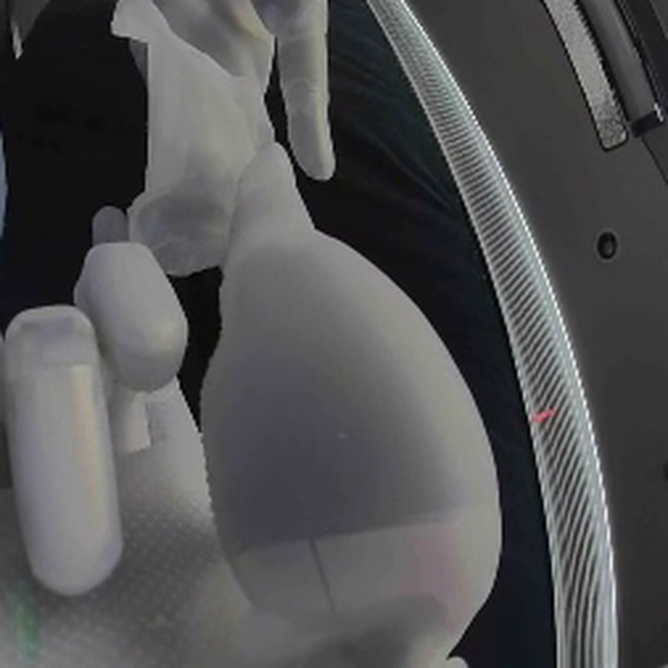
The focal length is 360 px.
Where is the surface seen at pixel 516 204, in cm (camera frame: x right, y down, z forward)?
(82.1, -41.5, 147.6)

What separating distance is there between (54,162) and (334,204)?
0.807 metres

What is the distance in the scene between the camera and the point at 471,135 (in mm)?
1628

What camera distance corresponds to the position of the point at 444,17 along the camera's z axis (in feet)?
5.513

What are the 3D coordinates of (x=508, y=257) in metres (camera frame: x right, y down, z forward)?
(0.766, -0.238, 1.493)

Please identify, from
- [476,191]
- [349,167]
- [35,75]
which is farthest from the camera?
[476,191]

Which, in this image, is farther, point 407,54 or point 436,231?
point 407,54

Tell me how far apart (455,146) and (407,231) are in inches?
27.62

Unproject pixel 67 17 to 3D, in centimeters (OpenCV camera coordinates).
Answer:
(-79.1, -82.0, 70.9)

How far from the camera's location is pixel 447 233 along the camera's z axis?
4.749ft

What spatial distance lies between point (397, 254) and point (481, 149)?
0.804 m

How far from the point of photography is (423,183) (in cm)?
149.1

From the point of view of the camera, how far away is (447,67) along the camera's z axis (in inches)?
67.27

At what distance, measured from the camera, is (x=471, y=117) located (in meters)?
1.626

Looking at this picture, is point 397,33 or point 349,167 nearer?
point 349,167

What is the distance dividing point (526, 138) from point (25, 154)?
1.821 metres

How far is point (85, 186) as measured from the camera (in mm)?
604

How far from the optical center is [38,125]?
56.6 cm

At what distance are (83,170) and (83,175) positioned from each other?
0.014 meters

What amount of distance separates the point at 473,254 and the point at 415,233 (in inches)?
15.24

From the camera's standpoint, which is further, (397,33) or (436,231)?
(397,33)

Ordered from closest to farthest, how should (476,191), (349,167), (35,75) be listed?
(35,75) → (349,167) → (476,191)

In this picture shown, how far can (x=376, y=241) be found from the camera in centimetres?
114.9
